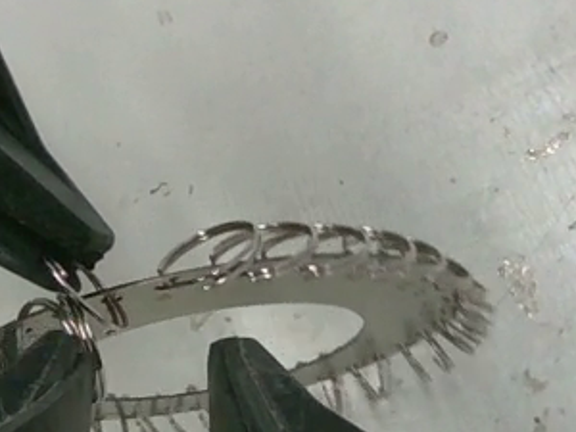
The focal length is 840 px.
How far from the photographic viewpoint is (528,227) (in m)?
0.311

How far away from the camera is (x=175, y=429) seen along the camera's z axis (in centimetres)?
33.4

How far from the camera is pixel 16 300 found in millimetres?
378

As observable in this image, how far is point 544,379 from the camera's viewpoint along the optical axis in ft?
0.971

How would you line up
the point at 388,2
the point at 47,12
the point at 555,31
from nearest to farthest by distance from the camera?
the point at 555,31 < the point at 388,2 < the point at 47,12

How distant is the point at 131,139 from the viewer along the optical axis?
0.379 metres

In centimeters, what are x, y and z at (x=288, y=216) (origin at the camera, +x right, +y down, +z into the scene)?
(-0.1, 0.0, 34.4)

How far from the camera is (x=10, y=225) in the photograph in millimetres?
144

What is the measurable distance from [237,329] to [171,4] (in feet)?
0.521

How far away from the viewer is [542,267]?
30.6cm

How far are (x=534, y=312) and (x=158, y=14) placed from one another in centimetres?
21.4

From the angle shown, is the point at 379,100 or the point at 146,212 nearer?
the point at 379,100

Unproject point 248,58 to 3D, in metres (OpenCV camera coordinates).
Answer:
(-0.018, -0.068, 0.369)

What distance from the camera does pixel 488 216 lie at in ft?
1.040

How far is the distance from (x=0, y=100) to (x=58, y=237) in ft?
0.130

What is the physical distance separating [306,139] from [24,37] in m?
0.169
